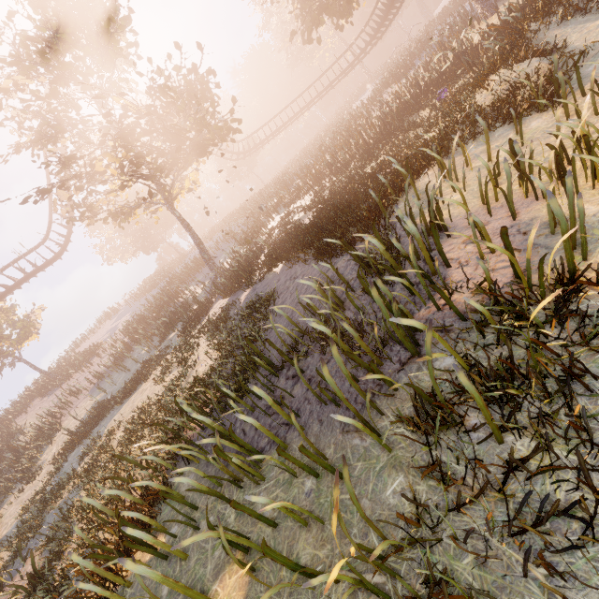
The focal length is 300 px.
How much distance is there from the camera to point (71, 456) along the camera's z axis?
14.1 m

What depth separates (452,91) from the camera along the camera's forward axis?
13.7 meters

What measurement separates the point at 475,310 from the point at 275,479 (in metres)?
3.36

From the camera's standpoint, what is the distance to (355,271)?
6926 mm

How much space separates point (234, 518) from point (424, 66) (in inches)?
1054

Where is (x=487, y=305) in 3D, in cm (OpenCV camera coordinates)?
(225, 7, 359)

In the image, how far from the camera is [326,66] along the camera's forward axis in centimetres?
7525

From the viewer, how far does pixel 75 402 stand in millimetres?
21516

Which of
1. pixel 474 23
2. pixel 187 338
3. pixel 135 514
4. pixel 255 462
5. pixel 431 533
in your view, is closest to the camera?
pixel 431 533

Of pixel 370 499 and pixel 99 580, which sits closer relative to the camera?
pixel 370 499

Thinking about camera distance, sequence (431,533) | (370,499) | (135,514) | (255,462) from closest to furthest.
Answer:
1. (431,533)
2. (370,499)
3. (255,462)
4. (135,514)

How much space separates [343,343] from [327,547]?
7.27 feet

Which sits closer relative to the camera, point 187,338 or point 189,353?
point 189,353

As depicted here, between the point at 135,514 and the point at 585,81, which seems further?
the point at 585,81

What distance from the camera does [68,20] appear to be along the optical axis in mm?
13102

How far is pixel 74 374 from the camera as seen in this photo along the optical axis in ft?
93.5

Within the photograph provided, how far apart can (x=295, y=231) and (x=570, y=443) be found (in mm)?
13021

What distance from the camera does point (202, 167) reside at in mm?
64812

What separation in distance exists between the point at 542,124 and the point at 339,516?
9529 mm

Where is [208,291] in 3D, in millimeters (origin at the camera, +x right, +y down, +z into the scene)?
(-6079, -530, 19953)

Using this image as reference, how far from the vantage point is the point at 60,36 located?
1295 cm

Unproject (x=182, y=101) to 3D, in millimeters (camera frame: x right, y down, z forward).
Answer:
(-5936, -10084, 15258)

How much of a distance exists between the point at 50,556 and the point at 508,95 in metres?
17.5
